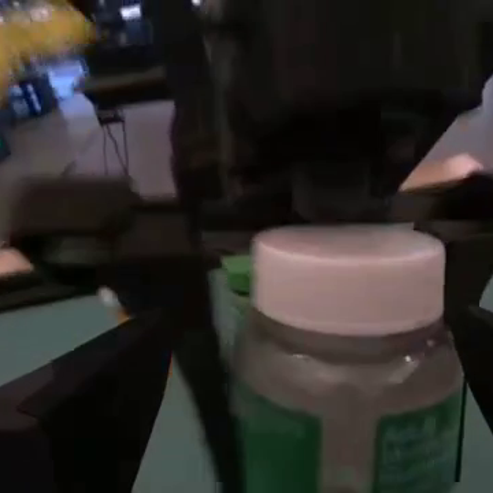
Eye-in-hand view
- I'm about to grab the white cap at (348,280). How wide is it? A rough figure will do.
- It measures about 5 cm.
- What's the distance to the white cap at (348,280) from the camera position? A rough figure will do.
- 10 cm from the camera.
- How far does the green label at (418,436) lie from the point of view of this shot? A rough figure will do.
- That's 10 cm.
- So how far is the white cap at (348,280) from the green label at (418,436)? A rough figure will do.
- I'd say 4 cm.
